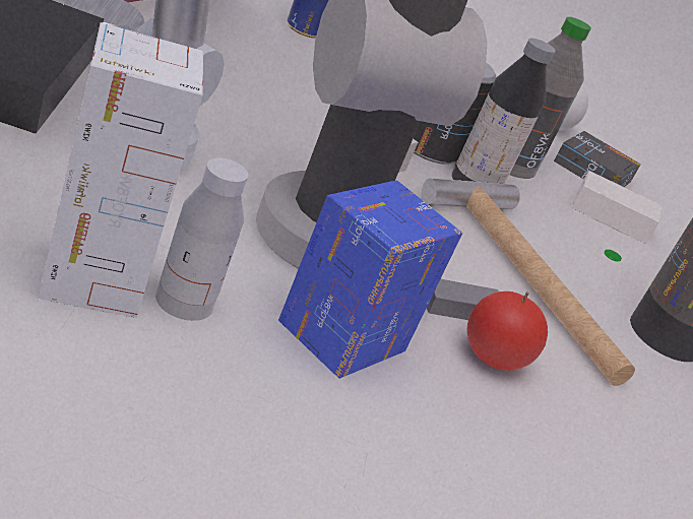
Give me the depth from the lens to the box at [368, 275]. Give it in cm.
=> I'd say 72.9 cm.
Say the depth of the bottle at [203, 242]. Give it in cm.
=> The camera is 72.7 cm from the bottle at [203, 242].
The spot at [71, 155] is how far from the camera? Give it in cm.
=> The depth is 66.5 cm.
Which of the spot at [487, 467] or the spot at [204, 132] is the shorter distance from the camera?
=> Pretty sure it's the spot at [487, 467].
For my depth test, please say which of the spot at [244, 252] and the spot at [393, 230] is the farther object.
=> The spot at [244, 252] lies farther out.
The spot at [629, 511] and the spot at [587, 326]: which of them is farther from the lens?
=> The spot at [587, 326], by depth.
